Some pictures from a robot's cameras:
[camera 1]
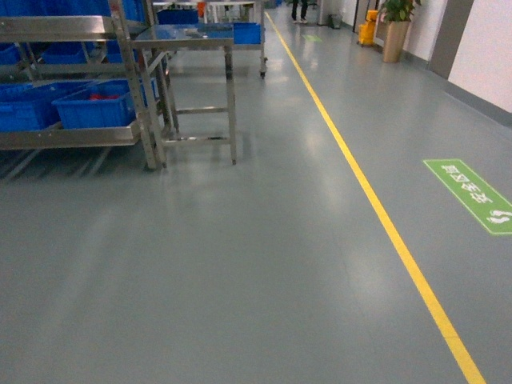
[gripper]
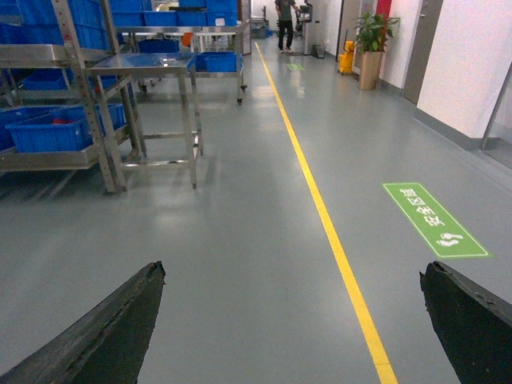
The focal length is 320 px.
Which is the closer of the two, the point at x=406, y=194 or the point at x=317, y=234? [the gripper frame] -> The point at x=317, y=234.
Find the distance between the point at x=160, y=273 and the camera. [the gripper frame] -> 10cm.
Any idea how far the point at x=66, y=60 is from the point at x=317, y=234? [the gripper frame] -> 160cm.
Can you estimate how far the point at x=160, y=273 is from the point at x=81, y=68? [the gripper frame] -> 199cm.
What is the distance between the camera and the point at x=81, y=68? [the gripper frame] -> 170cm.
